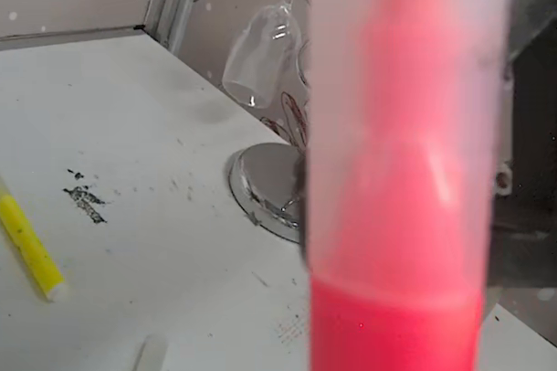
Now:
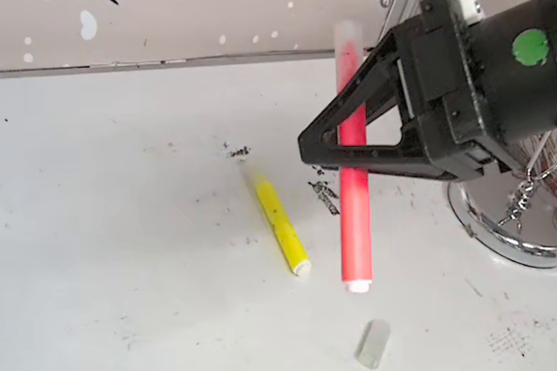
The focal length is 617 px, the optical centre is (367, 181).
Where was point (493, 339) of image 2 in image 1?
[281, 330]
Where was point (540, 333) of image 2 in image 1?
hidden
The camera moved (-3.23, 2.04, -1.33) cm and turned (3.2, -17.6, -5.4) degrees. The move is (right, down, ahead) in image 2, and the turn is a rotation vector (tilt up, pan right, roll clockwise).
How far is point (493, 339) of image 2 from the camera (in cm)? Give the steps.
In image 1: (281, 330)
Lens distortion: small, but non-square pixels can throw off triangulation
Estimated depth ≈ 52.1 cm
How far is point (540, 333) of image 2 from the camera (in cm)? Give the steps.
In image 1: hidden, so can't triangulate
Estimated depth ≈ 54.9 cm
